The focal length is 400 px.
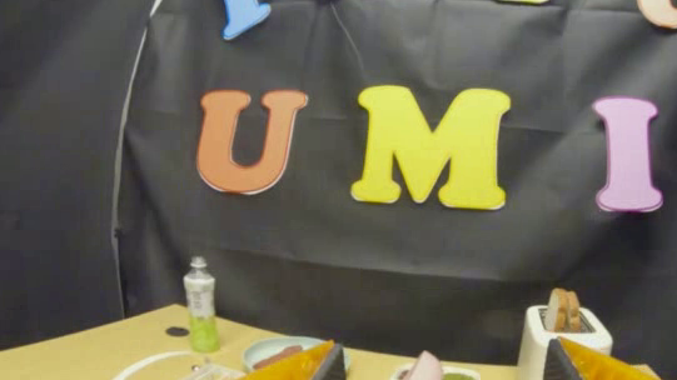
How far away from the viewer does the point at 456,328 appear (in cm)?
80.7

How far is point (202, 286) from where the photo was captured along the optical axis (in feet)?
2.331

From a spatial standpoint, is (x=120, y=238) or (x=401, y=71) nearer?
(x=401, y=71)

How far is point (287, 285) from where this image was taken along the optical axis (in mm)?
939

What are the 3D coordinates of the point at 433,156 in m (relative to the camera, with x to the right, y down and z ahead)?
(0.202, -0.082, 0.846)

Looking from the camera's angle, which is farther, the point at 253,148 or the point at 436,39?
the point at 253,148

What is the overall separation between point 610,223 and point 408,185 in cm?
45.4

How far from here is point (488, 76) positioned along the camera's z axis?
0.813m

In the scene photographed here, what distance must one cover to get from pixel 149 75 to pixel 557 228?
47.57 inches

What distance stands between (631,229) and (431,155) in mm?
487

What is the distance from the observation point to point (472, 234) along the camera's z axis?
0.812 m

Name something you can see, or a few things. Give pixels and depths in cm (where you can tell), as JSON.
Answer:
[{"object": "pale bowl", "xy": [280, 350]}, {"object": "white holder", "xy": [536, 354], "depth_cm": 48.1}]

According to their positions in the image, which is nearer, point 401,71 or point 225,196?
point 401,71

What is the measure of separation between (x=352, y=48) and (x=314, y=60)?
0.098 meters

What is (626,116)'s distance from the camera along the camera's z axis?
2.334ft

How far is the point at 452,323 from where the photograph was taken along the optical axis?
2.657ft

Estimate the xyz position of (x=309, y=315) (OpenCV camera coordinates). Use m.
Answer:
(-0.082, 0.337, 0.917)

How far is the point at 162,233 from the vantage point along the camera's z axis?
1.074 metres
